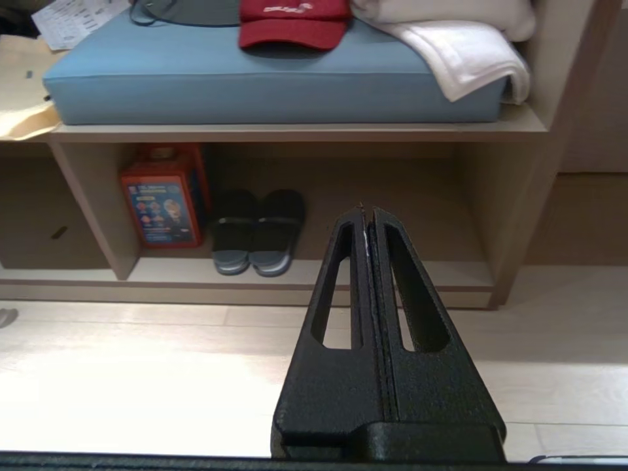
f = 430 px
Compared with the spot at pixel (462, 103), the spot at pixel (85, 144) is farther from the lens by 13.4 centimetres.
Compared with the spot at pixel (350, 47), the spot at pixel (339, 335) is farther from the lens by 18.4 centimetres.
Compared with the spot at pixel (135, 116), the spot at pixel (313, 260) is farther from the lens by 25.0 centimetres.
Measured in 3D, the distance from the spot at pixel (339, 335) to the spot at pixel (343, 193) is 41.5 centimetres.
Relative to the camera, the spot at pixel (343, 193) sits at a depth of 111.7 centimetres.
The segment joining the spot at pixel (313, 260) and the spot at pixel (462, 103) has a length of 45.3 centimetres.
